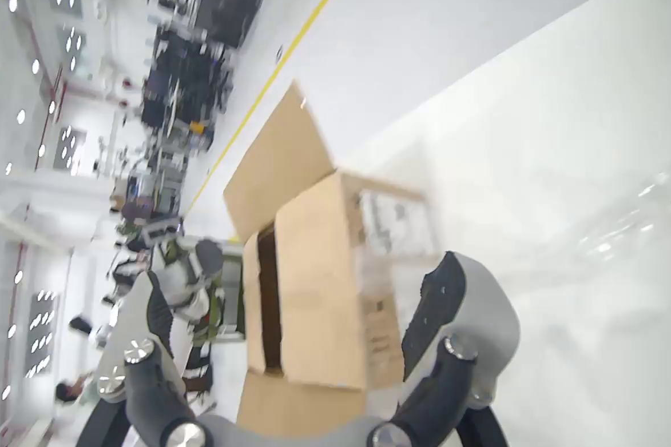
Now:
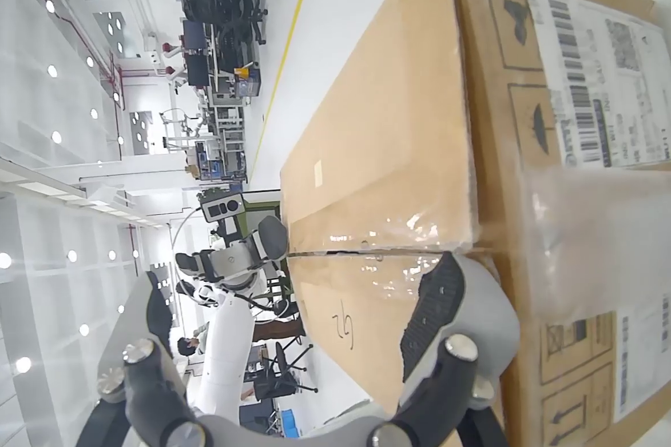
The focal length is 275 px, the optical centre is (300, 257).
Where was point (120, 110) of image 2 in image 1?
[52, 121]
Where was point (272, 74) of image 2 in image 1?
[224, 139]
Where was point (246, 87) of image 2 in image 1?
[197, 141]
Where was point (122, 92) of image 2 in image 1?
[60, 105]
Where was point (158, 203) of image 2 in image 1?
[65, 226]
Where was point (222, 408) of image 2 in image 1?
hidden
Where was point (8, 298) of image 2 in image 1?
out of view
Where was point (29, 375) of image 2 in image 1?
out of view
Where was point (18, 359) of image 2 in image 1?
out of view
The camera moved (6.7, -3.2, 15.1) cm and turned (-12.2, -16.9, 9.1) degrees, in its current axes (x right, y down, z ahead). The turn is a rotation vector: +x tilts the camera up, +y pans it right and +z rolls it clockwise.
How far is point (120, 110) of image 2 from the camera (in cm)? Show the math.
Same point in image 1: (52, 121)
Lens distortion: too large to triangulate
Estimated depth ≈ 603.0 cm
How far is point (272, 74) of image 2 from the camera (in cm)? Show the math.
Same point in image 1: (224, 139)
Lens distortion: small
With the camera's turn undone = (224, 139) rotated by (12.2, 16.9, -9.1) degrees = (279, 78)
Disparity in x = 279 - 272 = 7 px, too small to triangulate
Estimated depth ≈ 332.4 cm
